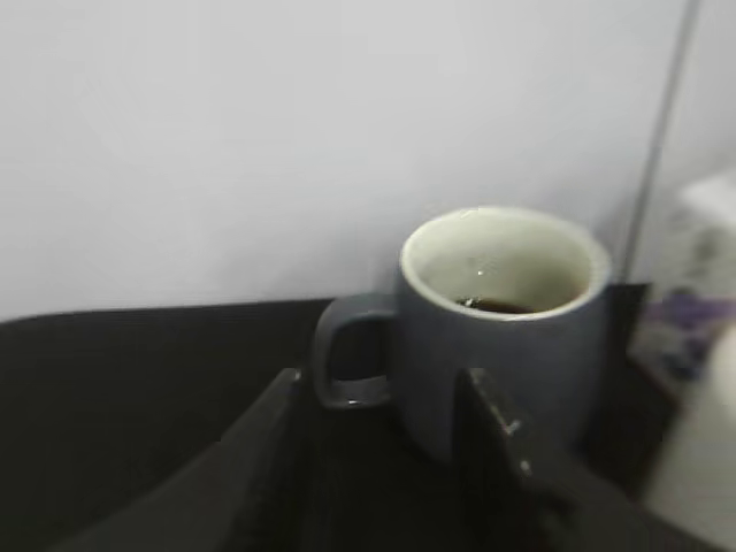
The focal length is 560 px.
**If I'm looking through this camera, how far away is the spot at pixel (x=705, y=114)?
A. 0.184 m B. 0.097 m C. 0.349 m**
C. 0.349 m

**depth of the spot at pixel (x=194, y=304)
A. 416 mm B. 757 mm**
A. 416 mm

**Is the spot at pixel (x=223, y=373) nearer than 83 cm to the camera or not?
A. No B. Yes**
B. Yes

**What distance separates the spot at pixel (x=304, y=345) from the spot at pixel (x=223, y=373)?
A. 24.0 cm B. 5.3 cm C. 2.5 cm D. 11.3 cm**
B. 5.3 cm

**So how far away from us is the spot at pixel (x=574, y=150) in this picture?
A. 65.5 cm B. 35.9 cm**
B. 35.9 cm

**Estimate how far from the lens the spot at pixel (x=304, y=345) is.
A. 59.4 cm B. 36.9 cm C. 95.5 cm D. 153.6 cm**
B. 36.9 cm

